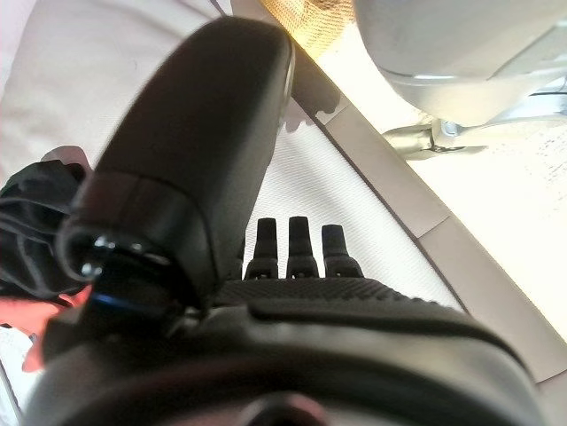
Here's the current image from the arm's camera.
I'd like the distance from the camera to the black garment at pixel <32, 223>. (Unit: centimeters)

32.6 cm

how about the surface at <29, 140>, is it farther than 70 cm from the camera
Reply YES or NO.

NO

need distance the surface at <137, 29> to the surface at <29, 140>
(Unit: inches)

10.7 in

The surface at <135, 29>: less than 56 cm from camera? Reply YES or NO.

YES

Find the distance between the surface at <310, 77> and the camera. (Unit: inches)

18.8 in

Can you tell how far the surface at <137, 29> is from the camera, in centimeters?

39.8 cm

